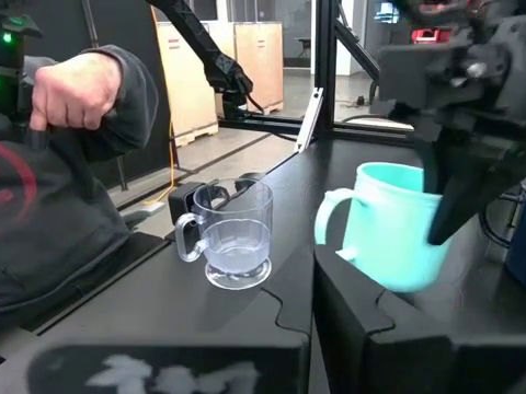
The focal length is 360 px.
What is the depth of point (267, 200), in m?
0.331
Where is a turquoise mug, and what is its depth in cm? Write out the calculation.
Position in the image: (387, 247)
Opposite edges: (341, 188), (444, 254)
Size in the image = sqrt((444 - 341)^2 + (254 - 188)^2) = 122 px
True size: about 9.8 cm
Distance from the camera = focal length * true size / size in the image = 360 * 9.8 / 122 = 28.9 cm
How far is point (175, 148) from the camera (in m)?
2.977
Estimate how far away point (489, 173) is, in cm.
23.7
